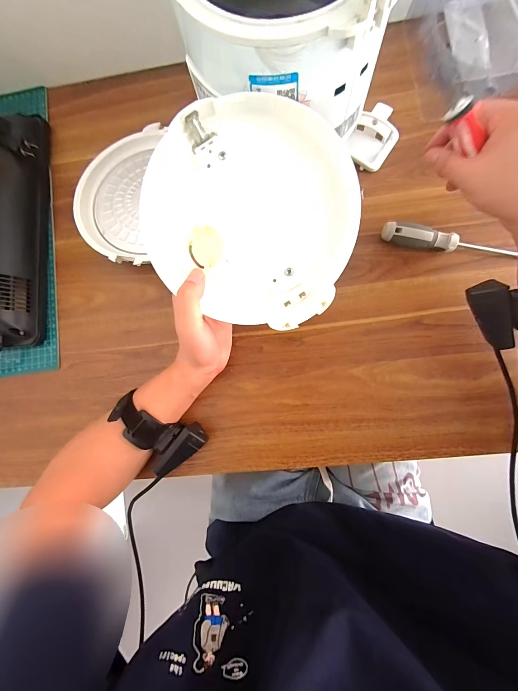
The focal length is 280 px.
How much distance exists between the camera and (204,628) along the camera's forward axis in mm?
227

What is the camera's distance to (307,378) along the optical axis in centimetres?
36.0

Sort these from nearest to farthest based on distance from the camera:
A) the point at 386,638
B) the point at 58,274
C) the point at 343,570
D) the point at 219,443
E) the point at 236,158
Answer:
1. the point at 386,638
2. the point at 343,570
3. the point at 236,158
4. the point at 219,443
5. the point at 58,274

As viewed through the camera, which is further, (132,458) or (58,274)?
(58,274)

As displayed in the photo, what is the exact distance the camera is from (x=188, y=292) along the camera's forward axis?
262mm

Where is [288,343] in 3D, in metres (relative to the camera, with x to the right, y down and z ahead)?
(0.039, -0.003, 0.370)

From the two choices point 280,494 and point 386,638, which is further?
point 280,494

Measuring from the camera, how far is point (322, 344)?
36.4 cm

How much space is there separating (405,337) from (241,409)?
228 mm

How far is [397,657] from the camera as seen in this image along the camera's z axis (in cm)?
17.1

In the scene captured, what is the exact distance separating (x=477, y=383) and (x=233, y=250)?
12.94 inches

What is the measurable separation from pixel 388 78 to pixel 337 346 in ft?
1.287

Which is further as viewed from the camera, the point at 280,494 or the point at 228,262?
the point at 280,494

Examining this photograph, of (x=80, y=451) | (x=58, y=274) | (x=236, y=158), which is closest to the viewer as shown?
(x=236, y=158)

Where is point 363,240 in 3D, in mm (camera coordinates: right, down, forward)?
(138, -138, 373)

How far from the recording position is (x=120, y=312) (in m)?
0.396

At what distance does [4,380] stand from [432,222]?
25.10 inches

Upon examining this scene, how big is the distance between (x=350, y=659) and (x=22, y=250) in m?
0.563

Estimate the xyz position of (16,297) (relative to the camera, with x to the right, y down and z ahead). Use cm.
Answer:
(-33.3, -6.6, 38.8)

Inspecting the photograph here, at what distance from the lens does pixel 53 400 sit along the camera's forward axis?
0.398 metres

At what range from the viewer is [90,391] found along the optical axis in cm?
39.5

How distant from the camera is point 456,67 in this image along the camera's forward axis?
1.284 ft

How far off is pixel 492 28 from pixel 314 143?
36.8 centimetres
